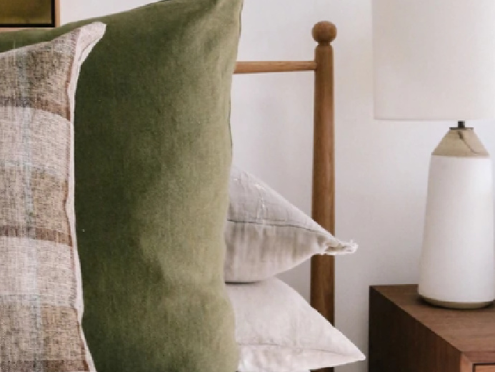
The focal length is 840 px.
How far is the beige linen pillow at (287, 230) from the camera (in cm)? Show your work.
Endpoints: (225, 245), (357, 246)
True size: about 20.9 cm
Apparent size = sqrt((357 - 225)^2 + (246 - 245)^2) = 132 px
Distance from the camera = focal length * true size / apparent size = 840 * 20.9 / 132 = 133.0 cm
